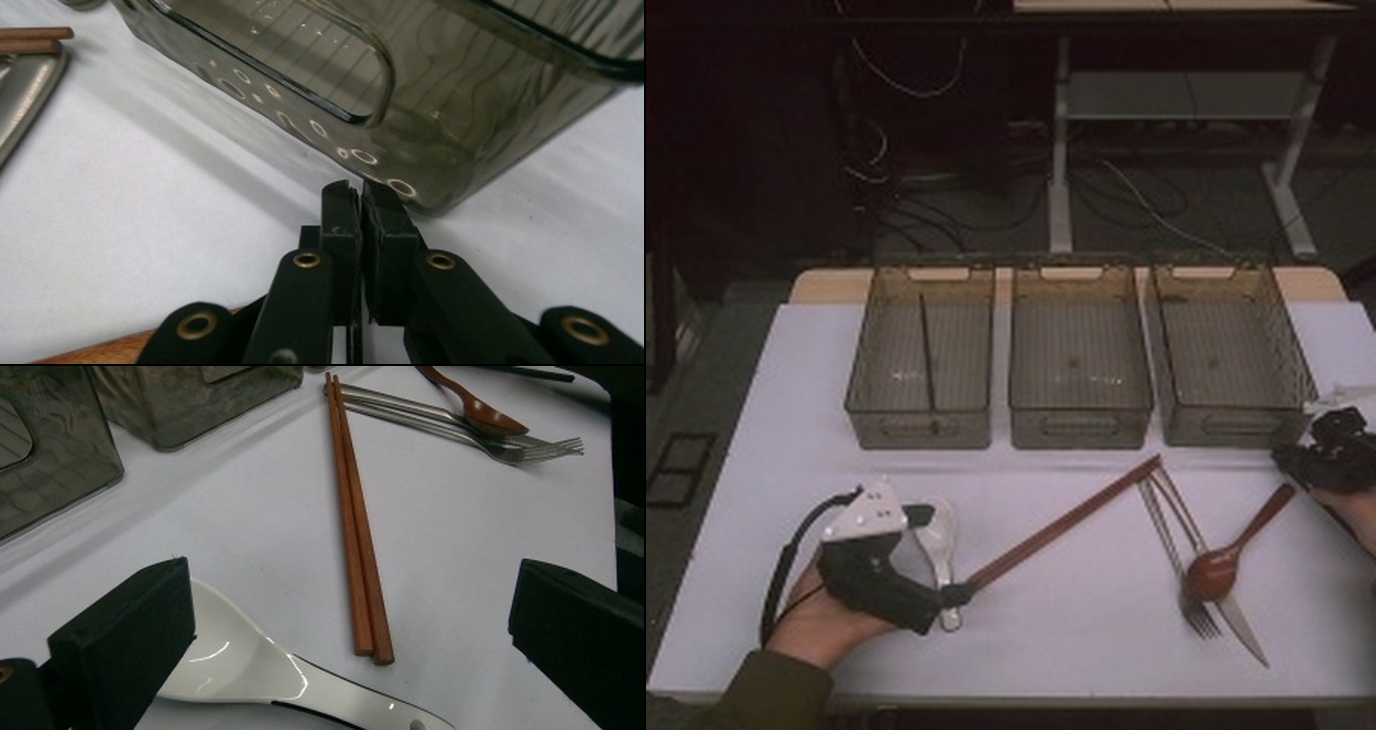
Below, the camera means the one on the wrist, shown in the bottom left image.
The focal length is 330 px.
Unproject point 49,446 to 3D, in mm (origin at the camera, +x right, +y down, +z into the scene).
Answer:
(-119, -44, 143)

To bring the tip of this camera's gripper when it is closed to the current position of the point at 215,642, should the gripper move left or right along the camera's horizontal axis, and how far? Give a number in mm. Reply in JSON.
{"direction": "left", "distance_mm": 49}

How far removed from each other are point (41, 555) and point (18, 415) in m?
0.06

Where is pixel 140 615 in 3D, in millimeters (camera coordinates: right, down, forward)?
(-35, 13, 64)

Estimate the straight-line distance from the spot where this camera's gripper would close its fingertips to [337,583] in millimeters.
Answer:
48

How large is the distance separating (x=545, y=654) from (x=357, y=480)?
0.14 metres

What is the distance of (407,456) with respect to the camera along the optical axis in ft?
0.79

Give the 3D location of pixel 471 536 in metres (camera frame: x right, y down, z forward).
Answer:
(0.090, -0.007, 0.197)

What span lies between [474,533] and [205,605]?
0.519ft

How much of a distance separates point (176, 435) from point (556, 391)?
1.357ft

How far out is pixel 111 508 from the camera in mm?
169

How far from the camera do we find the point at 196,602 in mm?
128

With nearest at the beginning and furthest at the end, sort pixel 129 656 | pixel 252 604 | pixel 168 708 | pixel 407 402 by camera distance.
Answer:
pixel 129 656 < pixel 168 708 < pixel 252 604 < pixel 407 402

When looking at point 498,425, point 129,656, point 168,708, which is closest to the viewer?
point 129,656

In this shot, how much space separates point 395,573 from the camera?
6.71 inches

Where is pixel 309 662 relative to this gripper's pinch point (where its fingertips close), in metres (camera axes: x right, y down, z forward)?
(-0.014, 0.034, 0.007)

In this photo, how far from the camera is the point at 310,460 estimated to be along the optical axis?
0.22 m

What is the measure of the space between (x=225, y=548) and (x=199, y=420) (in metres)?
0.10

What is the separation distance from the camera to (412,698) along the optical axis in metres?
0.13

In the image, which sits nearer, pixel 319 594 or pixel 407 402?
pixel 319 594

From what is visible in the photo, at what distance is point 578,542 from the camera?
20.9cm

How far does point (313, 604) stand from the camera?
0.15 metres

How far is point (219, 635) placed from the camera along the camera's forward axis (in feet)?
0.41

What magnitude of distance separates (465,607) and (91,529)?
7.36 inches

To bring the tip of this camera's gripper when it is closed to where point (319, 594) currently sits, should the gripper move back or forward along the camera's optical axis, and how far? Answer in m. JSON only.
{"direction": "forward", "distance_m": 0.042}

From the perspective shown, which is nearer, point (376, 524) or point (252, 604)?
point (252, 604)

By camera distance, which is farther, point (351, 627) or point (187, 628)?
point (351, 627)
